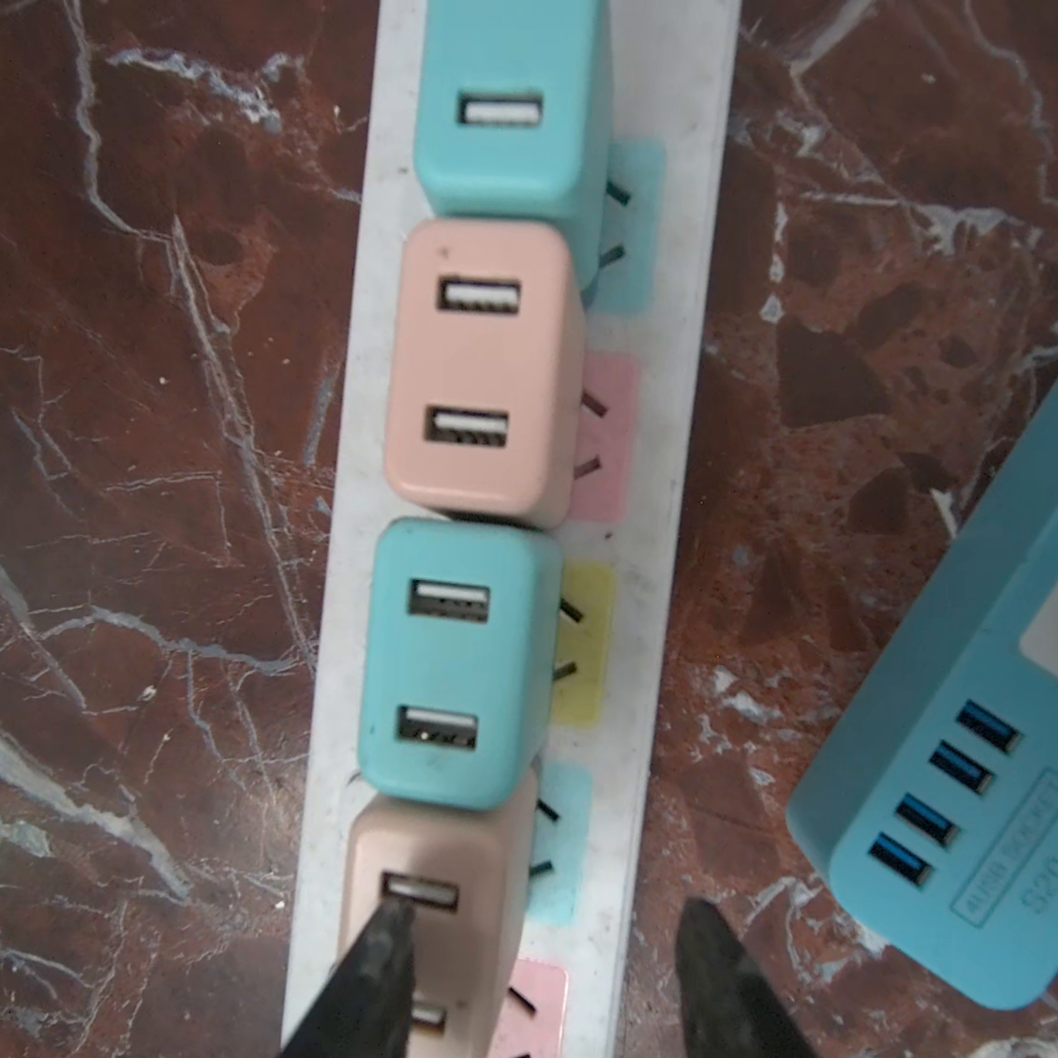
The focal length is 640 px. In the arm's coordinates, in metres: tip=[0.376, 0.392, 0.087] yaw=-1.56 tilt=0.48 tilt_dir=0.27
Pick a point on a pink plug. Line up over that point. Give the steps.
Pink plug: at (481, 935)
Spot straight below the gripper: (543, 873)
Error right in the image: about -0.008 m
Error up in the image: about -0.002 m
Image right, in the arm's axes = (cos(yaw), sin(yaw)) = (cos(-1.56), sin(-1.56)) = (0.011, -1.000)
Image up, in the arm's axes = (-sin(yaw), cos(yaw)) = (1.000, 0.011)
Move = error right * image right + error up * image up = -0.008 * (0.011, -1.000) + (-0.002) * (1.000, 0.011) = (-0.002, 0.008) m
Goal = tip + move = (0.376, 0.392) + (-0.002, 0.008) = (0.374, 0.400) m
Length of the move = sqrt((-0.002)^2 + 0.008^2) = 0.008 m
Lined up to begin with (within 0.02 m)? 0.008 < 0.02, so yes
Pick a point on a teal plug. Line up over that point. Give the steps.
Teal plug: at (455, 662)
Spot straight below the gripper: (543, 873)
Error right in the image: about -0.012 m
Error up in the image: about 0.037 m
Image right, in the arm's axes = (cos(yaw), sin(yaw)) = (cos(-1.56), sin(-1.56)) = (0.011, -1.000)
Image up, in the arm's axes = (-sin(yaw), cos(yaw)) = (1.000, 0.011)
Move = error right * image right + error up * image up = -0.012 * (0.011, -1.000) + 0.037 * (1.000, 0.011) = (0.037, 0.012) m
Goal = tip + move = (0.376, 0.392) + (0.037, 0.012) = (0.413, 0.404) m
Length of the move = sqrt(0.037^2 + 0.012^2) = 0.039 m
Lined up to begin with (within 0.02 m)? 0.039 >= 0.02, so no
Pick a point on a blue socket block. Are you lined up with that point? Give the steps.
Blue socket block: at (977, 779)
Spot straight below the gripper: (543, 873)
Error right in the image: about 0.088 m
Error up in the image: about 0.008 m
Image right, in the arm's axes = (cos(yaw), sin(yaw)) = (cos(-1.56), sin(-1.56)) = (0.011, -1.000)
Image up, in the arm's axes = (-sin(yaw), cos(yaw)) = (1.000, 0.011)
Move = error right * image right + error up * image up = 0.088 * (0.011, -1.000) + 0.008 * (1.000, 0.011) = (0.009, -0.088) m
Goal = tip + move = (0.376, 0.392) + (0.009, -0.088) = (0.385, 0.304) m
Length of the move = sqrt(0.009^2 + (-0.088)^2) = 0.088 m
Lined up (within 0.02 m)? 0.088 >= 0.02, so no
